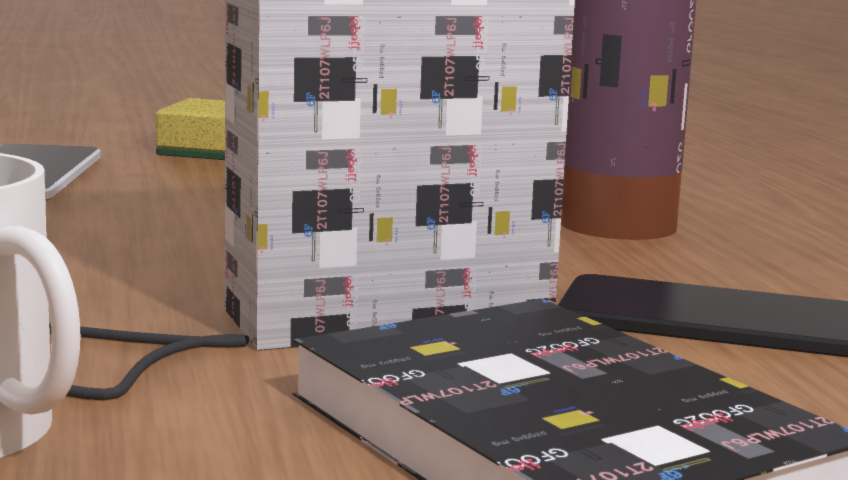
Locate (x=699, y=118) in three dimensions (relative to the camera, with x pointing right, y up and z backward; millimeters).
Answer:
(267, 118, -1356)

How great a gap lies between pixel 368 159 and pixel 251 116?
57 millimetres

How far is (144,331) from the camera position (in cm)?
66.7

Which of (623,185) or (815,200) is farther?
(815,200)

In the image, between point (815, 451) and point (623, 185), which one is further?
point (623, 185)

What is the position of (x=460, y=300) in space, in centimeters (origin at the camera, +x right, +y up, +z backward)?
(1.8, -2.9, -67.7)

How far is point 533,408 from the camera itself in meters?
0.52

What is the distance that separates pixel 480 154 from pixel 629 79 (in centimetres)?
22.2

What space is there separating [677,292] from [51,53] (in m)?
1.11

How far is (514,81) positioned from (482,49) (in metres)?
0.02

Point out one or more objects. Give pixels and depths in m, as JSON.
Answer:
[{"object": "mug", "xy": [31, 310], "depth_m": 0.521}]

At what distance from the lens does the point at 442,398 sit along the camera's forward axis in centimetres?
52.6

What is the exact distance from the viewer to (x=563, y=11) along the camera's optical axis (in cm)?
65.9

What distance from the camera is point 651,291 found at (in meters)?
0.74

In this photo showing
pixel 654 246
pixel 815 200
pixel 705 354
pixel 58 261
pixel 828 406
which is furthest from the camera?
pixel 815 200

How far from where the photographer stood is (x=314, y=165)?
63.3 cm

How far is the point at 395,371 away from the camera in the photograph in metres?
0.55

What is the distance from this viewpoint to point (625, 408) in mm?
523
